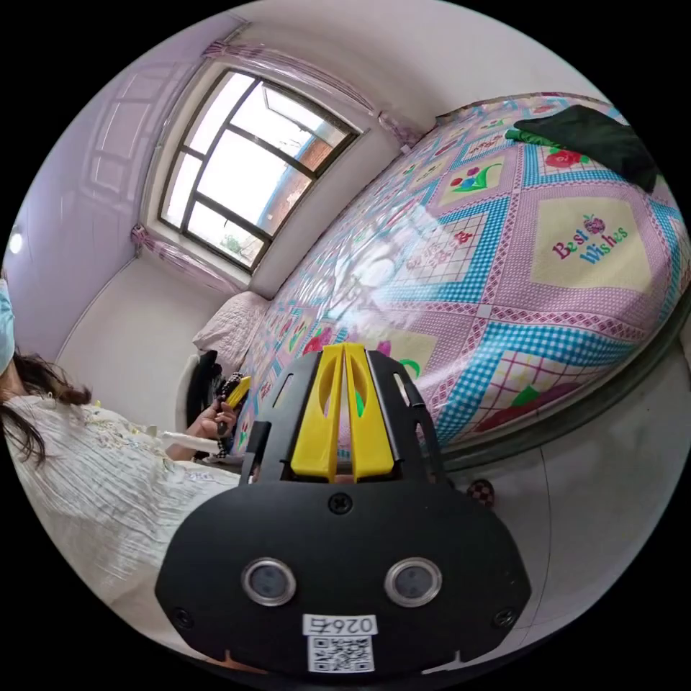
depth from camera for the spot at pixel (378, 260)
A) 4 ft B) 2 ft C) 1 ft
B)
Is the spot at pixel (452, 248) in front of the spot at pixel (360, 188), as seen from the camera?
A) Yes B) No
A)
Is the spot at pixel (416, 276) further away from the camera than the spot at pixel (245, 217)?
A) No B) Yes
A)
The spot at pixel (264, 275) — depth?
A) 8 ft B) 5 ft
A)
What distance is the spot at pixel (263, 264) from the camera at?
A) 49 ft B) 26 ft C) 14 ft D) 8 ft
D)
